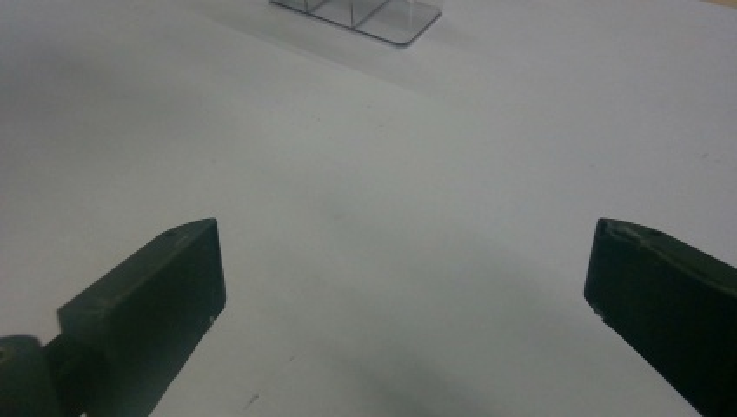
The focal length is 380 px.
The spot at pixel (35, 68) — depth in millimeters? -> 251 mm.
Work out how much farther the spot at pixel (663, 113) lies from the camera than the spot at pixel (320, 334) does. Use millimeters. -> 67 mm.
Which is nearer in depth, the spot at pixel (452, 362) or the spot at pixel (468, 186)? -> The spot at pixel (452, 362).
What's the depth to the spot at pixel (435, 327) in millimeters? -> 147 mm.
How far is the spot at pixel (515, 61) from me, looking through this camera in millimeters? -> 243 mm.
